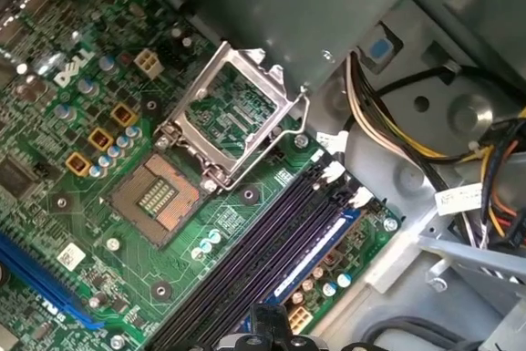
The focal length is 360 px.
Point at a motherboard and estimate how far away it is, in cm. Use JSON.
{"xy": [87, 163], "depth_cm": 19.6}
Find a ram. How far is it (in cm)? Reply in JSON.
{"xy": [312, 255], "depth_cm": 18.6}
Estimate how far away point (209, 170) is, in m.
0.202
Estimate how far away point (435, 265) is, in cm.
21.0
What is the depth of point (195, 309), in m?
0.204
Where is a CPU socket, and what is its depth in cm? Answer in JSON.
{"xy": [156, 196], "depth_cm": 20.5}
